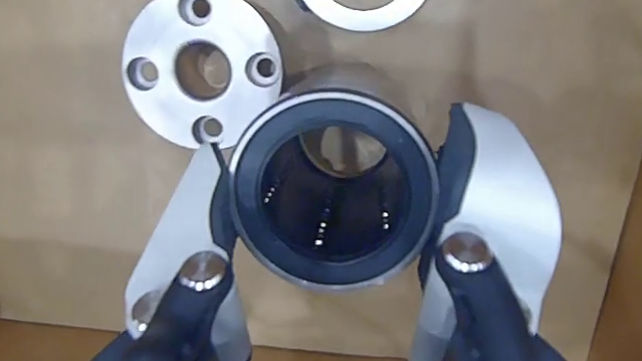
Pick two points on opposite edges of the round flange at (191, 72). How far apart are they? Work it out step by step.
Real size ≈ 5.8 cm
Edges: (146, 122), (253, 7)
Size in the image = √((253 - 146)² + (122 - 7)²) = 157 px
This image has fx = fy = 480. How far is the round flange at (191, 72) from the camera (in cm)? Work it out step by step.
Distance from the camera = focal length × real size / size in the image = 480 × 5.8 / 157 = 17.7 cm
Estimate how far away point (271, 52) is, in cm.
16.5
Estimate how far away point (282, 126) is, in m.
0.11
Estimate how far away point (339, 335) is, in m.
0.21
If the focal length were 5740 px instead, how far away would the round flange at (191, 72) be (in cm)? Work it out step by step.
Distance from the camera = focal length × real size / size in the image = 5740 × 5.8 / 157 = 212.1 cm
